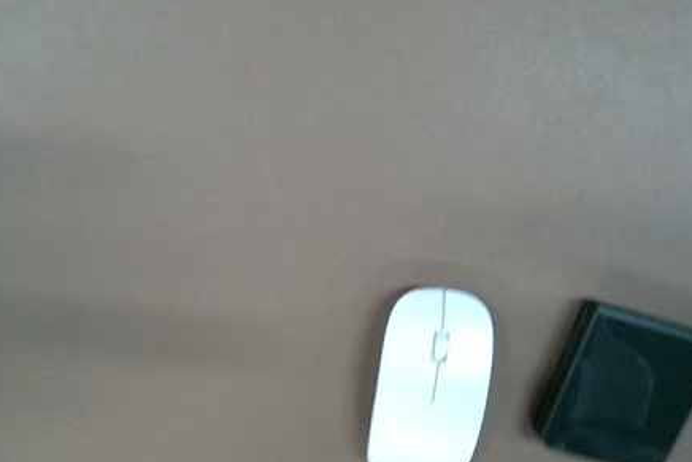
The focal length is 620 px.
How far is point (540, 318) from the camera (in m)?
0.323
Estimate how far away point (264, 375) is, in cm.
33.7
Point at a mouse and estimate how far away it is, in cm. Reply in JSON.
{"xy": [434, 373], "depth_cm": 30.6}
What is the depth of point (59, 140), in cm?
30.6
